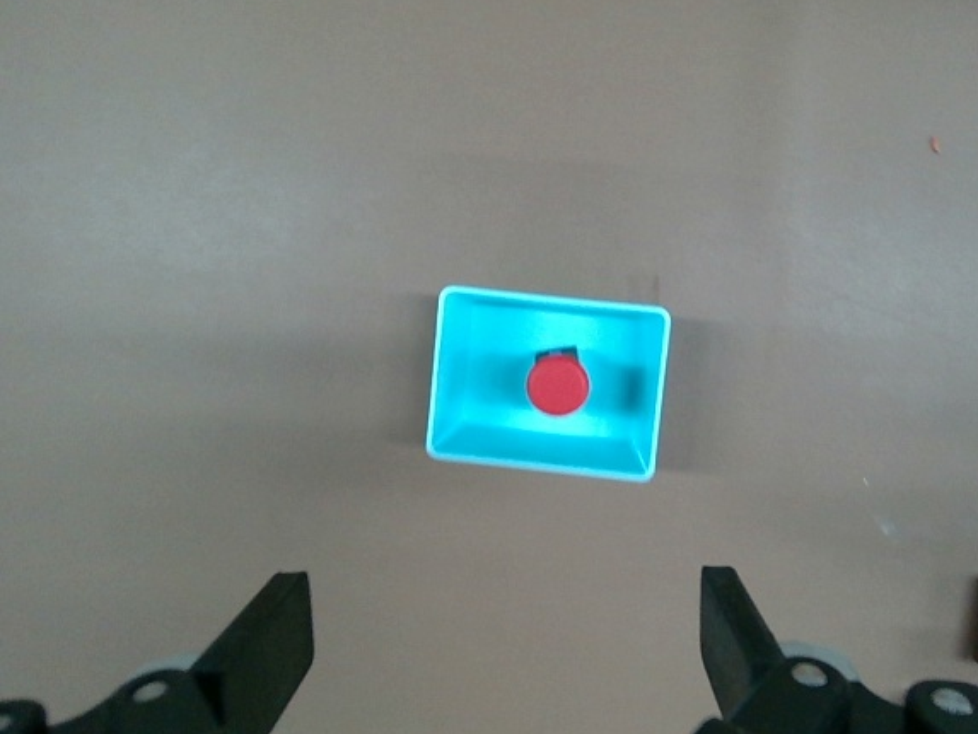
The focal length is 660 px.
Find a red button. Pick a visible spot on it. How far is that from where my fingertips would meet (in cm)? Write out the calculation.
Where the fingertips would meet: pixel (510, 585), depth ≈ 16.4 cm
Red button: pixel (558, 386), depth ≈ 41.1 cm
Forward = object depth − fingertip depth = 41.1 − 16.4 = 24.7 cm
Right of the fingertips ≈ 1.5 cm
Down from the fingertips ≈ -3.0 cm
Distance = √(forward² + right² + down²) = √(24.7² + 1.5² + (-3.0)²) = 24.9 cm
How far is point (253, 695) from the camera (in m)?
0.121
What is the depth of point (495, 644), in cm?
49.8
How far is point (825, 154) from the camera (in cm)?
46.1
